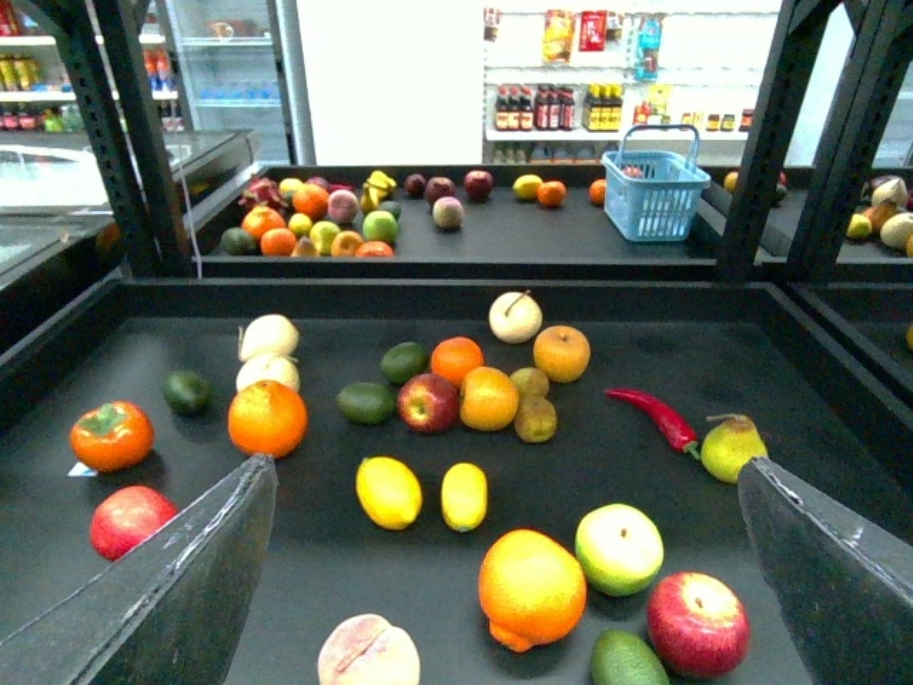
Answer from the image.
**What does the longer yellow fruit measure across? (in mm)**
approx. 51 mm

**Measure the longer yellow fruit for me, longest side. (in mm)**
approx. 75 mm

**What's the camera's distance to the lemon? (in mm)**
approx. 608 mm

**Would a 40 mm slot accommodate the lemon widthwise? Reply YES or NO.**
NO

